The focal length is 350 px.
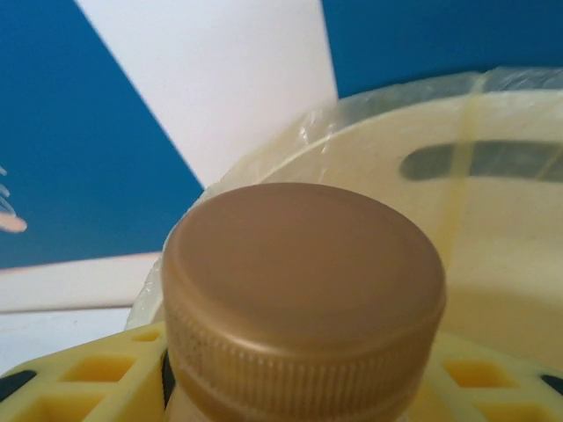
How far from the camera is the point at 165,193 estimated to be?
304 millimetres

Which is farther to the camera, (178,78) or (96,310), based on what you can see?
(96,310)

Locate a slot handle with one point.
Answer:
(493, 163)

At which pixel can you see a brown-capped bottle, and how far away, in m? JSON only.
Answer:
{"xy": [303, 290], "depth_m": 0.055}

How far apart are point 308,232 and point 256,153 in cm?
20.0

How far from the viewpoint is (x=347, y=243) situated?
65mm

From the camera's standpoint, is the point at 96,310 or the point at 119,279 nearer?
the point at 119,279

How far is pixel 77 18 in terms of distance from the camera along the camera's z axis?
0.185 m

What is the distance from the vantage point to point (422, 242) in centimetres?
6.8

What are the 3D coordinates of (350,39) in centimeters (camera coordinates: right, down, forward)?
(3.9, -9.4, 18.7)

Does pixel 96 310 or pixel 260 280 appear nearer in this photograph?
pixel 260 280

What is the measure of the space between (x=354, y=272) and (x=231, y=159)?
21.9cm

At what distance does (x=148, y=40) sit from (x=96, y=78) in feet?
0.157

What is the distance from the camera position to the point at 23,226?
0.360 m

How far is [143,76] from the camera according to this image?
0.692 feet

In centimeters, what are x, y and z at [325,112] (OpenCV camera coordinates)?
(3.0, -6.4, 22.7)

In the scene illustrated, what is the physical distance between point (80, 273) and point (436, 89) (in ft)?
1.491

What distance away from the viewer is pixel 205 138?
0.249m

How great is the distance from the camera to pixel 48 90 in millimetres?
223
